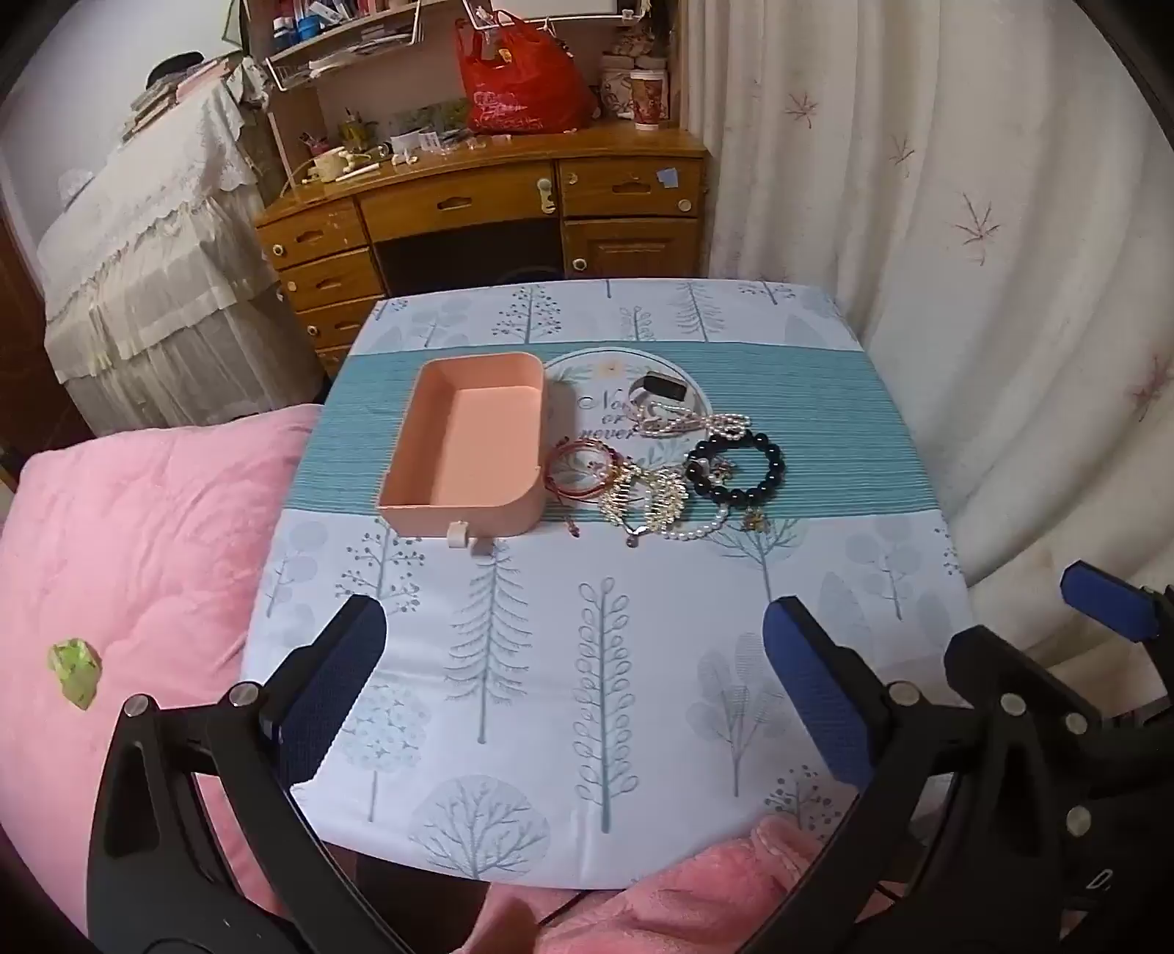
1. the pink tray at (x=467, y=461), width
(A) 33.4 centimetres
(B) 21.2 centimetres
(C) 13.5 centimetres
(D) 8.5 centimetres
(C)
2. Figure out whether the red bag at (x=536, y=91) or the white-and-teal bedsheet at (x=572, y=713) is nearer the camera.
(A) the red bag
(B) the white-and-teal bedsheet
(B)
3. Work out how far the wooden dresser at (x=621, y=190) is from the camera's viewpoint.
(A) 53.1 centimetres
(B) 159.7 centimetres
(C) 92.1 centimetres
(C)
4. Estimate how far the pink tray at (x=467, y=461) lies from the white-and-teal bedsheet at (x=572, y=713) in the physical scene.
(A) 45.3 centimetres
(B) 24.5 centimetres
(B)
